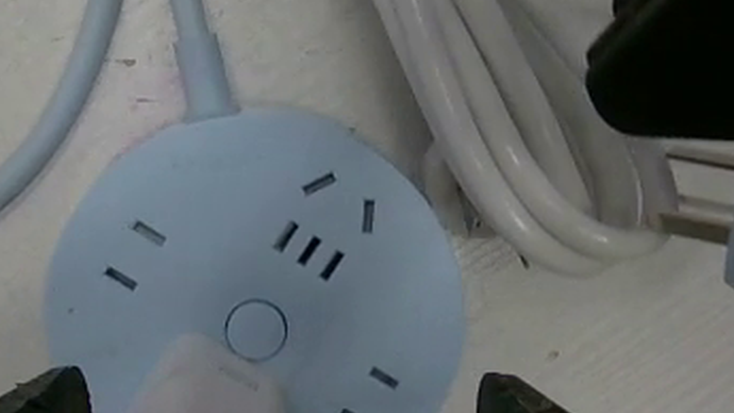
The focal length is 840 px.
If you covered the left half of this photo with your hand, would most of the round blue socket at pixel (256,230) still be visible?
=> No.
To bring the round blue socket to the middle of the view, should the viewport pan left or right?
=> Left.
